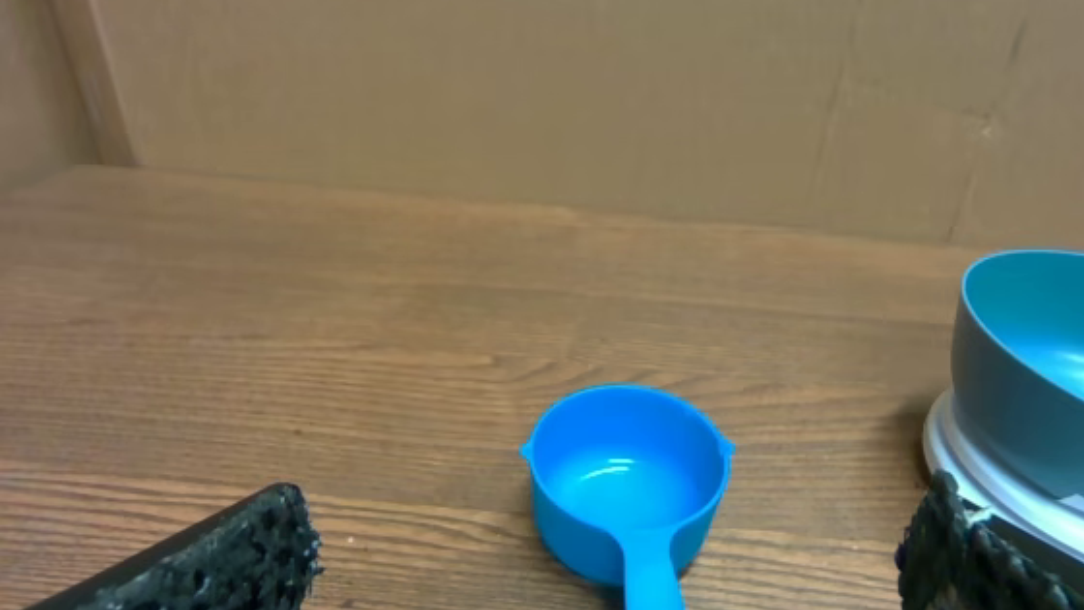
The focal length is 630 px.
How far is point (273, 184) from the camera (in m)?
0.605
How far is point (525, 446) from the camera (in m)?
0.266
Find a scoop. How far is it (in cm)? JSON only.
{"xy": [626, 452], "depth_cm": 31.3}
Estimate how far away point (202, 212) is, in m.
0.542
